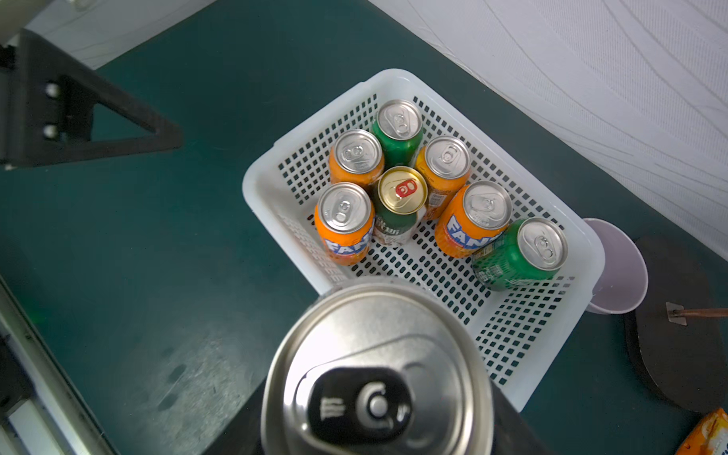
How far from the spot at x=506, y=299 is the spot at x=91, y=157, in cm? 42.2
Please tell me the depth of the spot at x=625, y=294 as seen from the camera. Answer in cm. 33.4
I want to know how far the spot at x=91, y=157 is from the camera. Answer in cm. 16.4
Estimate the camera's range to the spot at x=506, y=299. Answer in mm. 352
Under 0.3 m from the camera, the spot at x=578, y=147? no
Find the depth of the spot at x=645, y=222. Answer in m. 0.434
